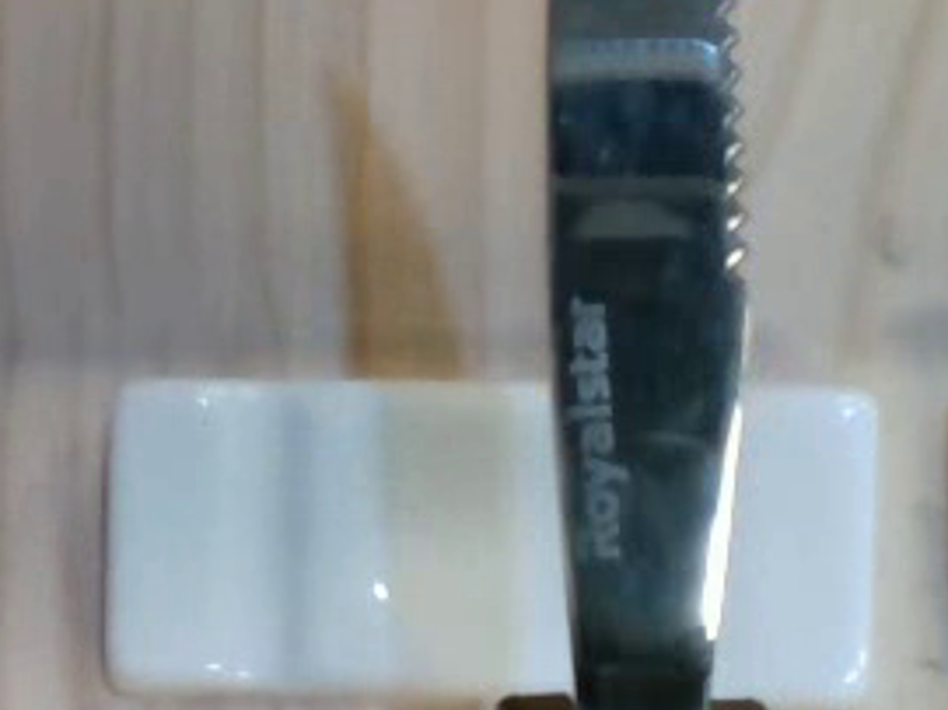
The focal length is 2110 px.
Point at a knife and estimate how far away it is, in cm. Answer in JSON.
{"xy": [648, 292], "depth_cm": 16.6}
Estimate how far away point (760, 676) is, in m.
0.28
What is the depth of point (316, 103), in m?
0.32
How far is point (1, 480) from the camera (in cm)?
31.5
